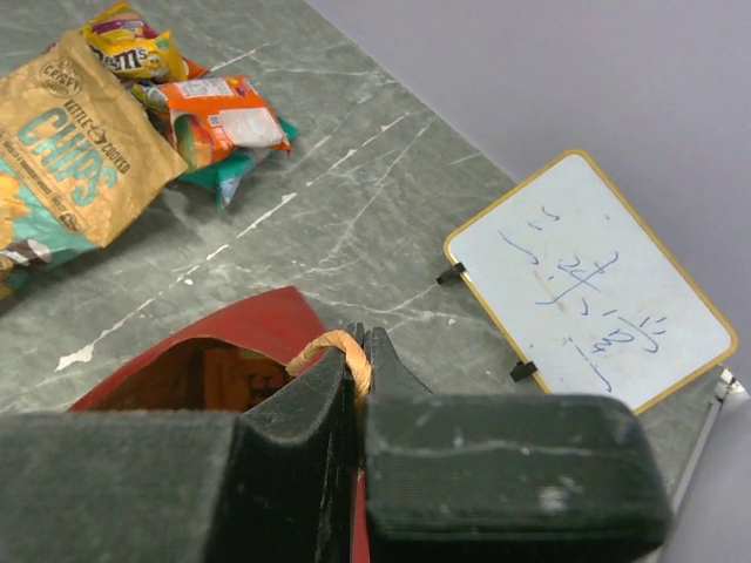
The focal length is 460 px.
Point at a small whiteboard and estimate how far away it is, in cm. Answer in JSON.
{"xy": [588, 296], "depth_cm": 54.7}
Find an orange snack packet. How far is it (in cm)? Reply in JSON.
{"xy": [217, 116], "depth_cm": 52.6}
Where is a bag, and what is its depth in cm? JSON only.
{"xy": [85, 158], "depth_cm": 49.8}
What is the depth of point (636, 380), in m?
0.530
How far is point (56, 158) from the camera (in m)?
0.494
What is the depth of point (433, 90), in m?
0.708
